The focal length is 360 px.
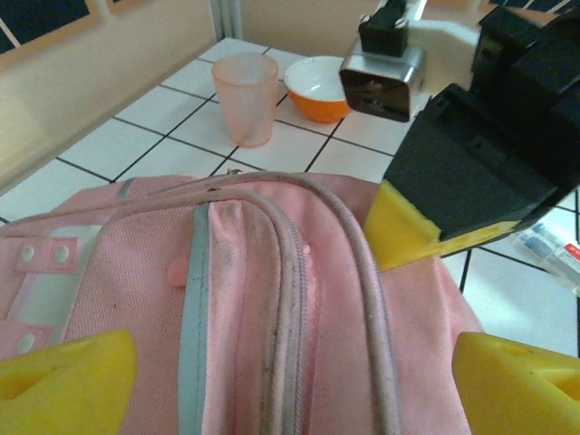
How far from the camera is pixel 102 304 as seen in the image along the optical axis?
0.542 feet

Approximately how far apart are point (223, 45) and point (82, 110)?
0.941 feet

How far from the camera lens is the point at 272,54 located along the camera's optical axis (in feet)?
2.095

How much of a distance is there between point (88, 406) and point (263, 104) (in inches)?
15.37

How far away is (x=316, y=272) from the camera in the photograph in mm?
152

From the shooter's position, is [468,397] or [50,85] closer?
[468,397]

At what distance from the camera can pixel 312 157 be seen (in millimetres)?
459

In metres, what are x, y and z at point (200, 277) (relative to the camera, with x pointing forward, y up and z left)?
(0.147, -0.024, 0.036)

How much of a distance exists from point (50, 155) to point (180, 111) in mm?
180

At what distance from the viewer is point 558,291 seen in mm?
335

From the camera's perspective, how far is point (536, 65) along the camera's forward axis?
12.1 centimetres

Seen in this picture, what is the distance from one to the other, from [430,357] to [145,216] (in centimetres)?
14.9

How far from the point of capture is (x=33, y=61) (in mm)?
431

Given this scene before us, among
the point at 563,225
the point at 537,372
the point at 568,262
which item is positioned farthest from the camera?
the point at 563,225

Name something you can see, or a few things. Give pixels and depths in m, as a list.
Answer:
- backpack (246, 300): 0.148 m

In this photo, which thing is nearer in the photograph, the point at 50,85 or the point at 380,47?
the point at 380,47

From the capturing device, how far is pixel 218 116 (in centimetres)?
51.7

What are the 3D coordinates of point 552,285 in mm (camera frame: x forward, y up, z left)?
(340, -63, -253)
